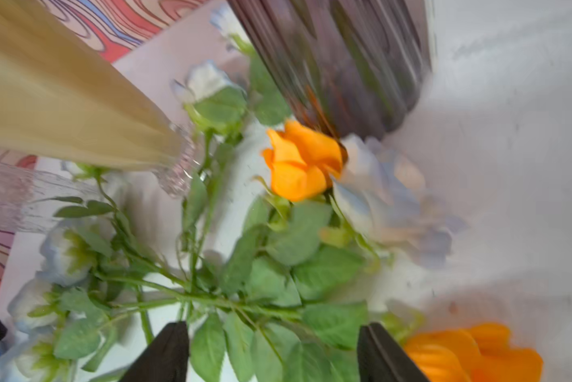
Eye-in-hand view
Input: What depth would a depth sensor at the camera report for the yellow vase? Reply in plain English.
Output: Estimated at 16.3 cm.
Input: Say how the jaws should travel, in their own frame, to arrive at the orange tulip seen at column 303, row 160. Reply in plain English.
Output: Go 1.7 cm to the right, 1.4 cm up and 12.1 cm forward.
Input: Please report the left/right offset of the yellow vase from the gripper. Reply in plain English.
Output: Something like 16.5 cm to the left.
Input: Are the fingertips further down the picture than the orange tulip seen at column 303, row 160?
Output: Yes.
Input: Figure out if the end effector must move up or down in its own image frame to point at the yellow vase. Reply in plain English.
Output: Head up to aim at the yellow vase.
